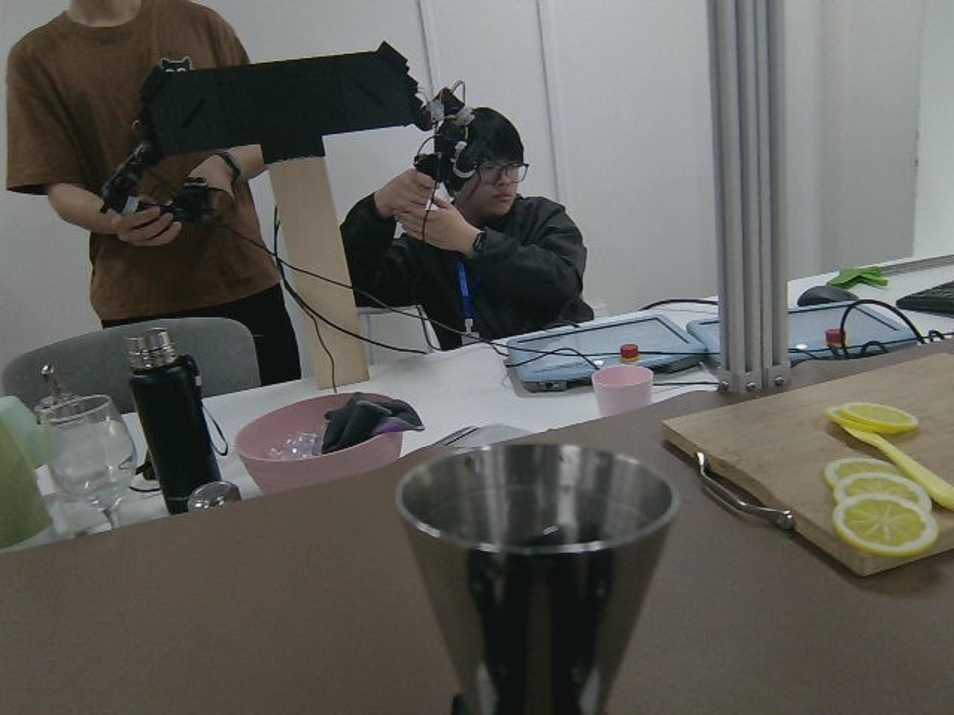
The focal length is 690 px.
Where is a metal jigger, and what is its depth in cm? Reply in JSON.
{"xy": [525, 520], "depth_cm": 14.6}
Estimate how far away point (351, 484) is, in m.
0.633
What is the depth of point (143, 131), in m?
1.090
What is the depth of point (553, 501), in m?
0.146
